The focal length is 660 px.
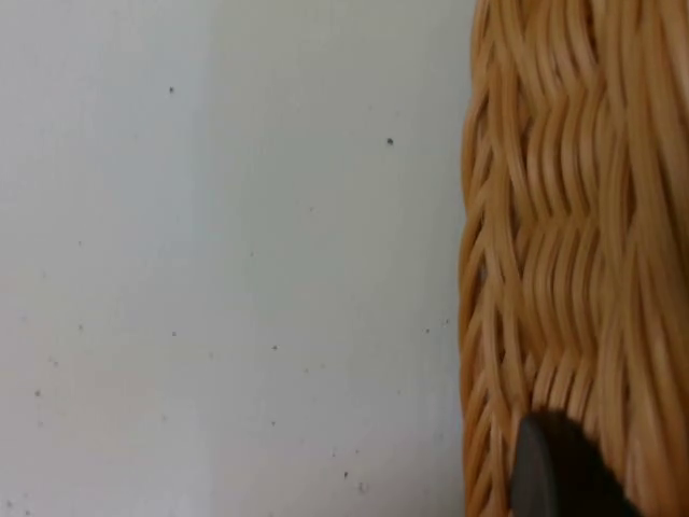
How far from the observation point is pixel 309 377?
0.494ft

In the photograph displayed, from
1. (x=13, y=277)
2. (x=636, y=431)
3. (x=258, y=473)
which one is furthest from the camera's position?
(x=258, y=473)

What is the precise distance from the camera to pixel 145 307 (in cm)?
13.3

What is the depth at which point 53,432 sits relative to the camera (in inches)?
4.98

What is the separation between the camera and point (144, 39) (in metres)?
0.130

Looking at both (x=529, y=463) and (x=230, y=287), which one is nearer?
(x=529, y=463)

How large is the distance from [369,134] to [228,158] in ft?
0.114

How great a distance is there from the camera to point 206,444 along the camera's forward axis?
140 mm

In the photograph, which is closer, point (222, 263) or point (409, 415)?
point (222, 263)

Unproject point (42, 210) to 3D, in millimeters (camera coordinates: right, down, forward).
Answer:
(-57, -11, 124)

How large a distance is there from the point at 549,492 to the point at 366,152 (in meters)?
0.089

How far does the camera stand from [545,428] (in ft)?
0.355

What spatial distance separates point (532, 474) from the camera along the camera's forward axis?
0.349 ft

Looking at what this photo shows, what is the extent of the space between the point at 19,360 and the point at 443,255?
96 millimetres

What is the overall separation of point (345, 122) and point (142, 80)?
0.045 metres

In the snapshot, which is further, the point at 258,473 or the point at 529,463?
the point at 258,473

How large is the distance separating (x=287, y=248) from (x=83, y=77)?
5.3 cm

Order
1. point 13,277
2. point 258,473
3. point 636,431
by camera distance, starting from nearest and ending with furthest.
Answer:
point 636,431, point 13,277, point 258,473

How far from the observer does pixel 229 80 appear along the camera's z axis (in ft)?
0.454

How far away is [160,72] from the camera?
13.2cm

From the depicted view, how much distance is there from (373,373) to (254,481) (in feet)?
0.119

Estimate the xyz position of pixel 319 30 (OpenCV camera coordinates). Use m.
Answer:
(-0.007, -0.053, 0.147)

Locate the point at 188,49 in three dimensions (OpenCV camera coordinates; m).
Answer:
(-0.032, -0.045, 0.134)
